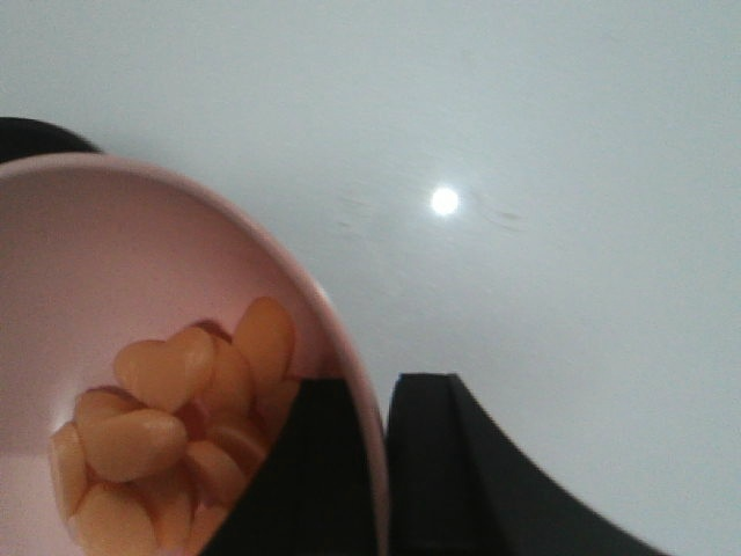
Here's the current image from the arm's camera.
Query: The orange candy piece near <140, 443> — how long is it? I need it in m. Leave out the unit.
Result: 0.03
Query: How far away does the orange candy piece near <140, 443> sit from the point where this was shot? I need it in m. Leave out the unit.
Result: 0.15
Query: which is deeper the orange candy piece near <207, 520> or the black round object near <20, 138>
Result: black round object
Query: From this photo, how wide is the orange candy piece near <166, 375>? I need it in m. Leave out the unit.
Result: 0.02
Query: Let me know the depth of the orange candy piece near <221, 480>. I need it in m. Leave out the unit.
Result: 0.15
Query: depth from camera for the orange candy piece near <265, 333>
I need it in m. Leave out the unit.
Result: 0.14
